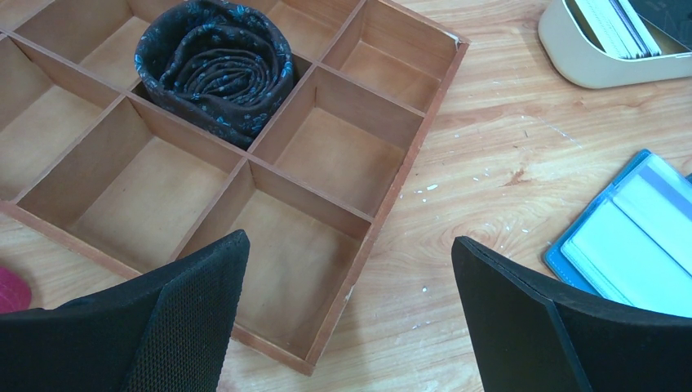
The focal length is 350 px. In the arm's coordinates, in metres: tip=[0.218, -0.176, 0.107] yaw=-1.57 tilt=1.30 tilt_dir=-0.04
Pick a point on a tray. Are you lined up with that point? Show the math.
Tray: at (126, 185)
Going straight down, the gripper lands at: (332, 283)
Gap right in the image ≈ -0.141 m
Gap up in the image ≈ 0.056 m
Image right, in the arm's axes = (cos(yaw), sin(yaw)) = (cos(-1.57), sin(-1.57)) = (0.001, -1.000)
Image up, in the arm's axes = (-sin(yaw), cos(yaw)) = (1.000, 0.001)
Move = gap right · image right + gap up · image up = -0.141 · (0.001, -1.000) + 0.056 · (1.000, 0.001) = (0.056, 0.141) m
Goal = tip + move = (0.218, -0.176) + (0.056, 0.141) = (0.274, -0.035) m
Distance to move = √(0.056² + 0.141²) = 0.152 m
Lined up (within 0.02 m)? 0.152 ≥ 0.02, so no
